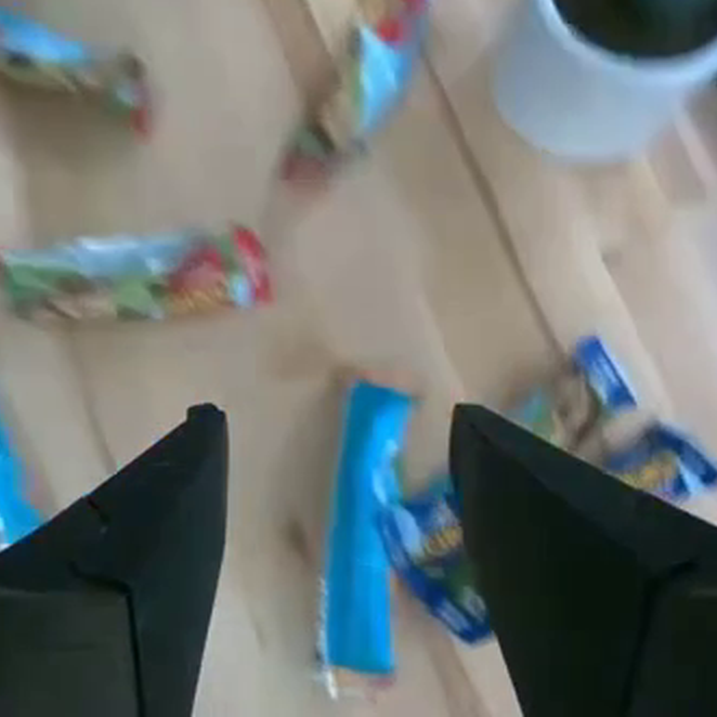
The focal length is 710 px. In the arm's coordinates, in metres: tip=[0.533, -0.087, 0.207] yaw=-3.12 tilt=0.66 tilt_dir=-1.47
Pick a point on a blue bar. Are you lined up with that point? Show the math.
Blue bar: at (356, 533)
Where the gripper would land, going straight down: (340, 504)
Error right in the image ~ 0.006 m
Error up in the image ~ -0.011 m
Image right, in the arm's axes = (cos(yaw), sin(yaw)) = (cos(-3.12), sin(-3.12)) = (-1.000, -0.022)
Image up, in the arm's axes = (-sin(yaw), cos(yaw)) = (0.022, -1.000)
Move = error right * image right + error up * image up = 0.006 * (-1.000, -0.022) + (-0.011) * (0.022, -1.000) = (-0.006, 0.011) m
New position = tip + move = (0.533, -0.087) + (-0.006, 0.011) = (0.527, -0.076) m
Length of the move = sqrt((-0.006)**2 + 0.011**2) = 0.013 m
Lined up (within 0.02 m)? 0.013 < 0.02, so yes
